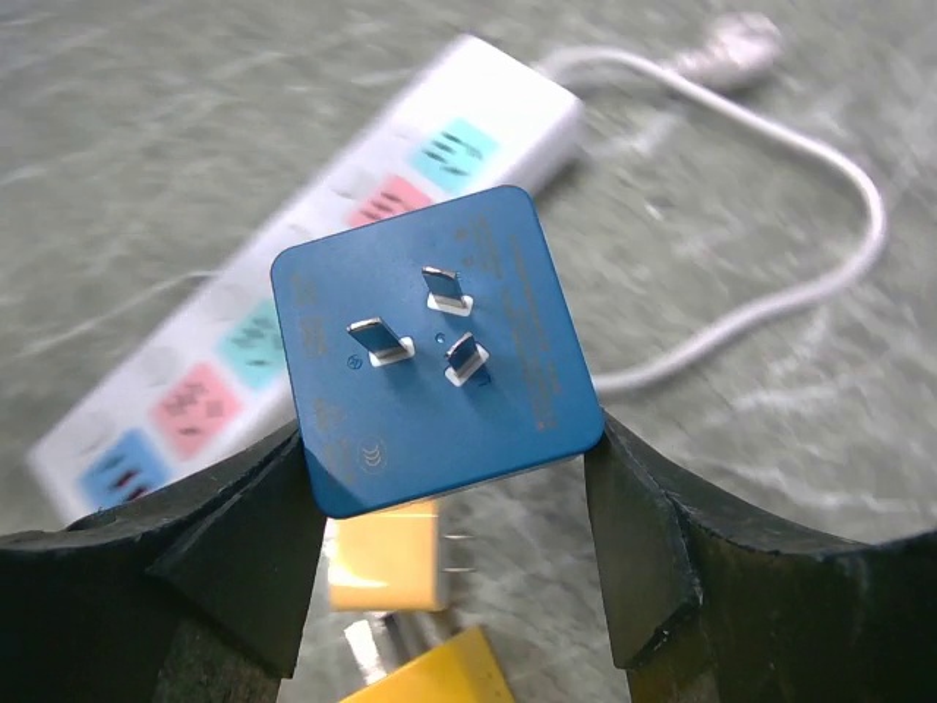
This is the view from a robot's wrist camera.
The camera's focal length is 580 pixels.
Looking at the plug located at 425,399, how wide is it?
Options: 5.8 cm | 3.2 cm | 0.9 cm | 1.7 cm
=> 5.8 cm
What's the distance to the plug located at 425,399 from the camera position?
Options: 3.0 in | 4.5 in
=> 4.5 in
